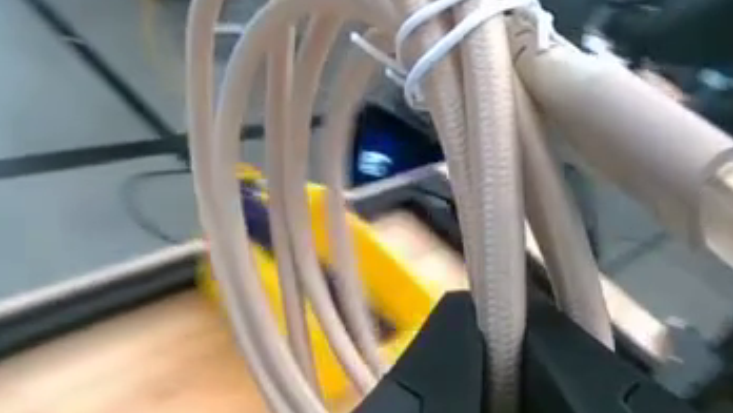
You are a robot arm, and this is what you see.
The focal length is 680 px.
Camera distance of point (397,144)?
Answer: 136.6 centimeters
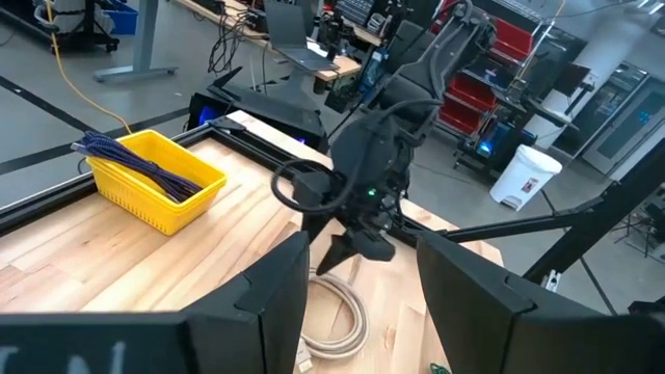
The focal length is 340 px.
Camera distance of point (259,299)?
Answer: 6.3 centimeters
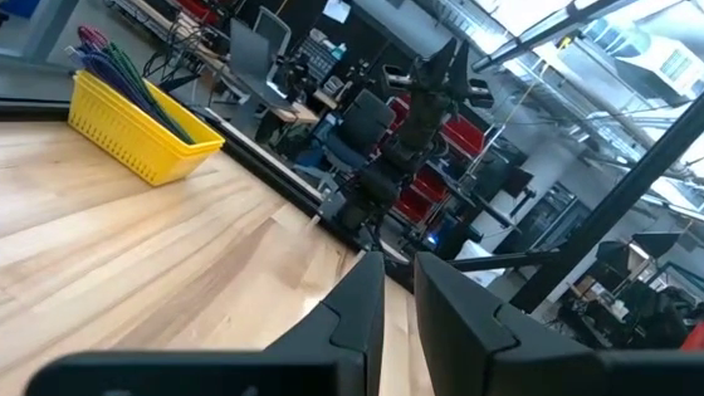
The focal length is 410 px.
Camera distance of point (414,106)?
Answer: 64.5 centimeters
